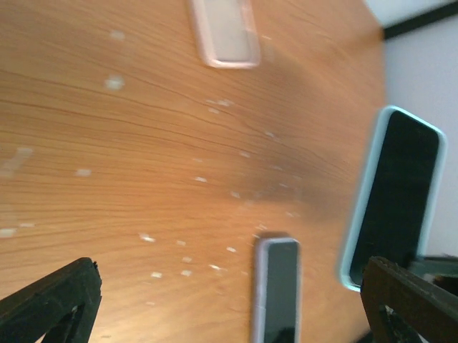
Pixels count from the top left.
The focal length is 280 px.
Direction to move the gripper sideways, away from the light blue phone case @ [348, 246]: left.
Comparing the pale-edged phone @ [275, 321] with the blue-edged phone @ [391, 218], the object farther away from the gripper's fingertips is the pale-edged phone.
